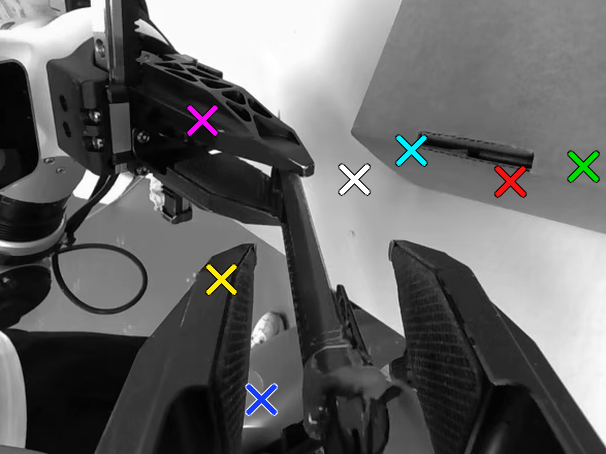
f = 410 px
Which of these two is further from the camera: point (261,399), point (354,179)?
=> It would be point (261,399).
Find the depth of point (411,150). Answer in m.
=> Point (411,150) sits about 0.148 m away.
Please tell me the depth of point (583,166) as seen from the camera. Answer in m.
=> Close to 0.109 m.
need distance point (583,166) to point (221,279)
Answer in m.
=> approx 0.100 m
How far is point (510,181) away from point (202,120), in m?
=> ~0.103 m
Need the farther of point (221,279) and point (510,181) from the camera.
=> My answer is point (510,181).
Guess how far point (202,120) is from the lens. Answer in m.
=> The depth is 0.130 m.
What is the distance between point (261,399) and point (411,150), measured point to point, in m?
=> Looks like 0.315 m.
